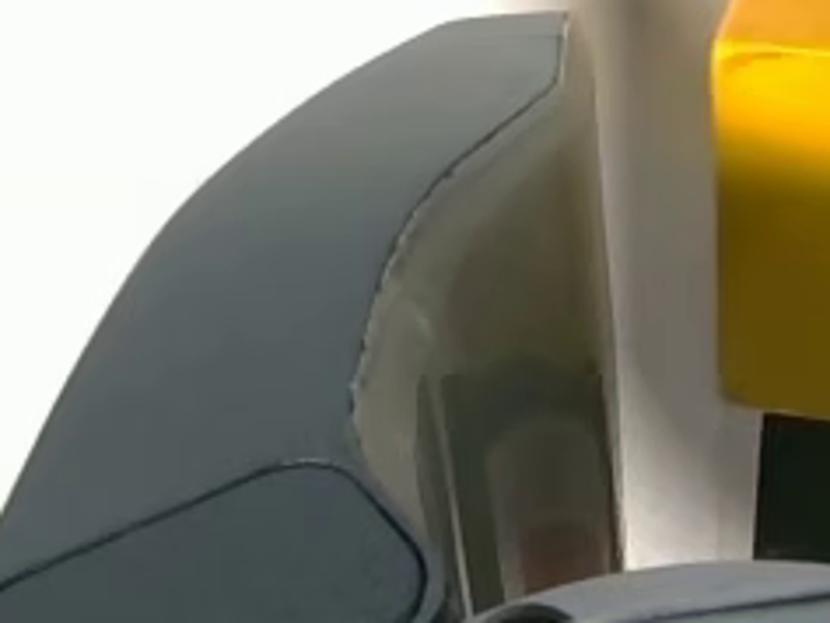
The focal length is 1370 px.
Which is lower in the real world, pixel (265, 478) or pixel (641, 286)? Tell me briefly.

It's pixel (641, 286).

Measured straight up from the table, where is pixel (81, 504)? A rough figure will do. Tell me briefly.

Its height is 10 cm.

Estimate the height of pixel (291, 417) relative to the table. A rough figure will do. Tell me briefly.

It's 9 cm up.

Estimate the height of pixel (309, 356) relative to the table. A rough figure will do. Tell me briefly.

Its height is 9 cm.

